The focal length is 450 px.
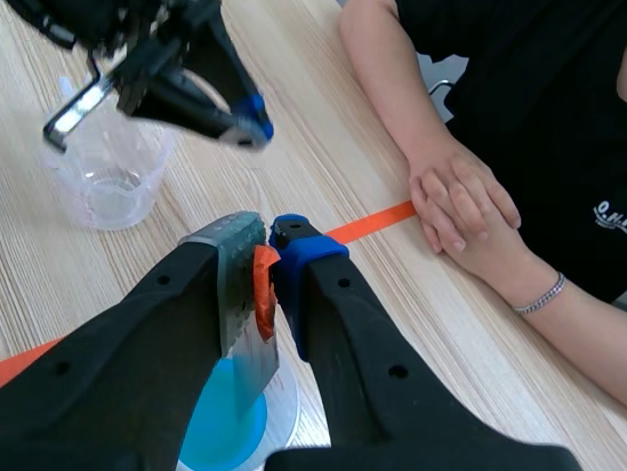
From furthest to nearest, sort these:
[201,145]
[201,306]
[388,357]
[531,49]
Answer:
[531,49], [201,145], [201,306], [388,357]

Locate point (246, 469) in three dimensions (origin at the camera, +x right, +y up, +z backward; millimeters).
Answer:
(-48, -164, -317)

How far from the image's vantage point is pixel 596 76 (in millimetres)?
495

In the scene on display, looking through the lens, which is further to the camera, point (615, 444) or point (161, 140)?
point (615, 444)

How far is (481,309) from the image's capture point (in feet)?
1.67

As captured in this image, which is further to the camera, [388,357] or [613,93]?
[613,93]

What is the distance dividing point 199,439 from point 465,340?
0.29 m

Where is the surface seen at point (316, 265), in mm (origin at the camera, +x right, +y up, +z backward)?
(1, -7, -99)

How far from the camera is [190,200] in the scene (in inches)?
17.20

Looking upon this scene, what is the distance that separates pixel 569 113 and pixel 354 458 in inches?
23.21

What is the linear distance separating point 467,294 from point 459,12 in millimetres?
358

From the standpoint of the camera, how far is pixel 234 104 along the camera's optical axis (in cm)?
26.6

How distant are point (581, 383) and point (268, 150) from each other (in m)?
0.44

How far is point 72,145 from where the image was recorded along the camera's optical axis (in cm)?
37.8

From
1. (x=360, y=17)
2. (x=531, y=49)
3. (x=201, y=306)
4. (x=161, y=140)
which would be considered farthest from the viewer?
(x=360, y=17)

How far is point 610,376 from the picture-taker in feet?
1.63

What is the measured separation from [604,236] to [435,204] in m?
0.24

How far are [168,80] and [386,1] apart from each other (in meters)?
0.48

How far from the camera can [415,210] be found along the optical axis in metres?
0.55

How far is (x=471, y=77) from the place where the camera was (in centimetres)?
61.7

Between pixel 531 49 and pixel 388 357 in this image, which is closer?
pixel 388 357

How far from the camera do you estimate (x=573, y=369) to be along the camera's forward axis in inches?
20.36

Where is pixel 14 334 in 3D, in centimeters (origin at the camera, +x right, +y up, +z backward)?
(-22.2, -7.3, -32.8)
